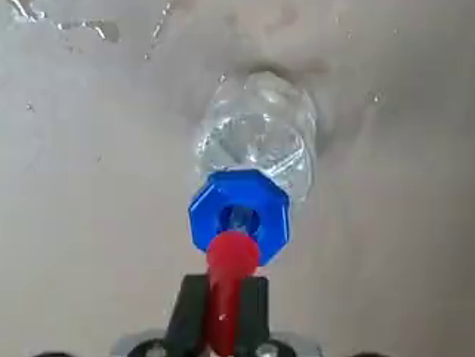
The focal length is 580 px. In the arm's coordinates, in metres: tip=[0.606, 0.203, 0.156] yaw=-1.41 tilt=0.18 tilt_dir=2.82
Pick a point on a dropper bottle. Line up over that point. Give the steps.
Dropper bottle: at (250, 153)
Where the gripper would land: (243, 236)
Offset right in the picture: about -0.003 m
Offset up in the picture: about 0.011 m
Picture right, in the arm's axes = (cos(yaw), sin(yaw)) = (cos(-1.41), sin(-1.41)) = (0.160, -0.987)
Picture up, in the arm's axes = (-sin(yaw), cos(yaw)) = (0.987, 0.160)
Move = offset right * picture right + offset up * picture up = -0.003 * (0.160, -0.987) + 0.011 * (0.987, 0.160) = (0.010, 0.005) m
Goal = tip + move = (0.606, 0.203) + (0.010, 0.005) = (0.616, 0.208) m
Distance to move = sqrt(0.010^2 + 0.005^2) = 0.011 m
Lined up before moving (within 0.02 m)? 0.011 < 0.02, so yes
